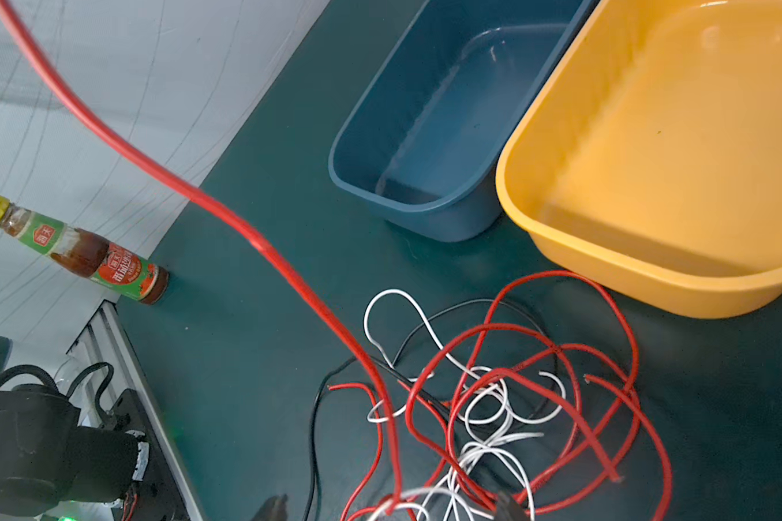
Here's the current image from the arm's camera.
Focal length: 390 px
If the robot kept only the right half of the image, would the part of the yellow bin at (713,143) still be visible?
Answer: yes
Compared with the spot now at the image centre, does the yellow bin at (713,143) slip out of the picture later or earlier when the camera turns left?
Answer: earlier
